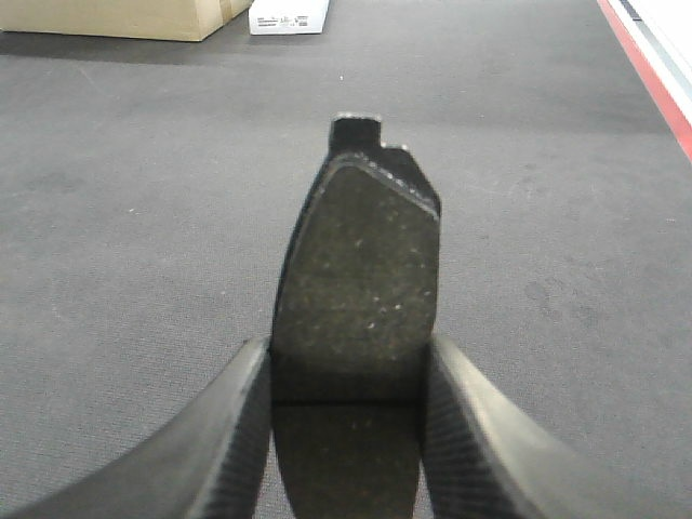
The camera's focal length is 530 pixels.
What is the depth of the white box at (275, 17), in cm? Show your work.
True size ≈ 14.3 cm
Endpoints: (249, 17), (324, 17)
Apparent size = 324 - 249 = 75 px
Depth = focal length × true size / apparent size = 530 × 14.3 / 75 = 101.1 cm
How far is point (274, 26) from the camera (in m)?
1.027
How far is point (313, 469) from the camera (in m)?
0.125
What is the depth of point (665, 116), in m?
0.713
